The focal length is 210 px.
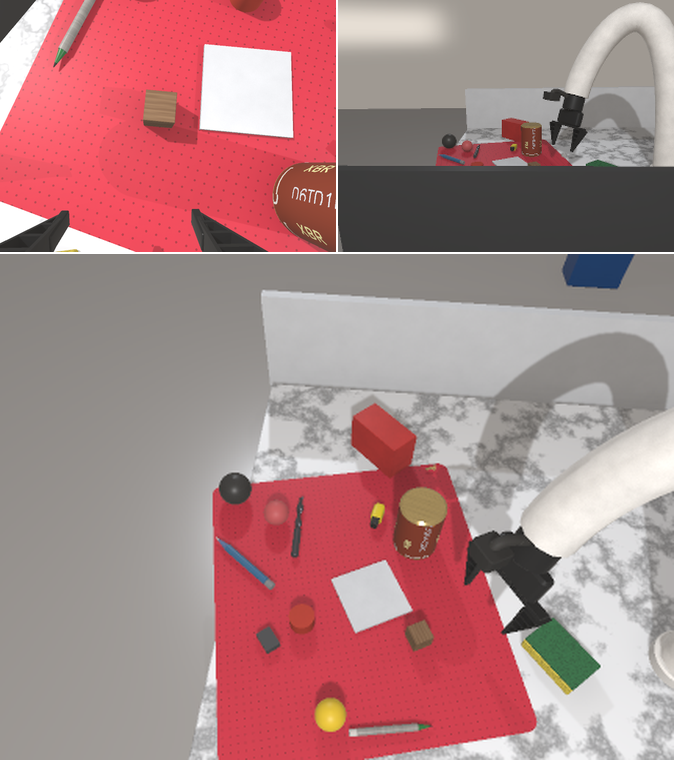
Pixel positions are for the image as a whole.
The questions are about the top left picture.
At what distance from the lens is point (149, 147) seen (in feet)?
0.710

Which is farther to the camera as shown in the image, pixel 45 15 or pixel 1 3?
pixel 1 3

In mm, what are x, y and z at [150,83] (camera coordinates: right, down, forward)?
(-20, -47, 229)

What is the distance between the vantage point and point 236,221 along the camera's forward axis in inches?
8.32

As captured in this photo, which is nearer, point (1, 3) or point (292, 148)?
point (292, 148)

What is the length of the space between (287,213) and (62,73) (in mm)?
263

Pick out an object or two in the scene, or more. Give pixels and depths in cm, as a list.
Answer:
- tile [247, 91]: 23.2 cm
- block [160, 109]: 19.4 cm
- can [328, 204]: 15.1 cm
- pen [73, 30]: 22.2 cm

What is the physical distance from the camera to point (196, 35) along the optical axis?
0.244 metres

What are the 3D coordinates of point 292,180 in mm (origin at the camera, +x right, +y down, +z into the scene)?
(112, 49, 196)

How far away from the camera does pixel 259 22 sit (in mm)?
254

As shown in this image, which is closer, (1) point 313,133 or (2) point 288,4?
(1) point 313,133

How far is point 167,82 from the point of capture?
0.231 metres

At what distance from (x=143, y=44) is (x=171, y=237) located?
0.208m

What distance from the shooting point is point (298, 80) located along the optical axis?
245 mm

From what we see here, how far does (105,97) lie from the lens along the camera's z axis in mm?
222

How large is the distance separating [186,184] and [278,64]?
0.168 meters

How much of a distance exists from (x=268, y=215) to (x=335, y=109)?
0.456ft

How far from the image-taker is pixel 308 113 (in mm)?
239
